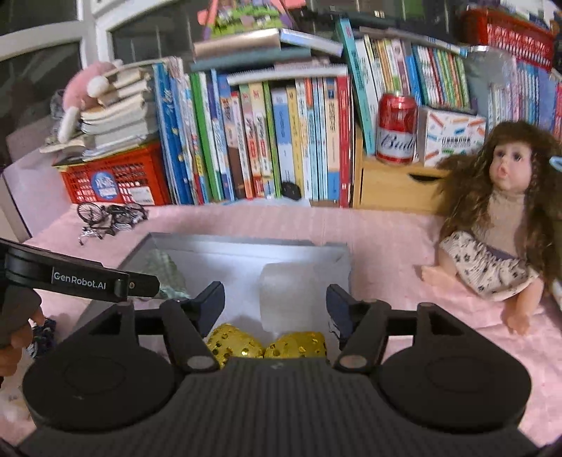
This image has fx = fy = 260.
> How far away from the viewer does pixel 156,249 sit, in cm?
The camera is 38.9cm from pixel 156,249.
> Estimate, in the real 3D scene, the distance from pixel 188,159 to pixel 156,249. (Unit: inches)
Roughly 7.4in in a straight line.
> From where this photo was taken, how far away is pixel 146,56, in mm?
It's roughly 648mm from the lens.
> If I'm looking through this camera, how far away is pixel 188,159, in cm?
Maybe 47.3cm.
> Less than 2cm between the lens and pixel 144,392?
no
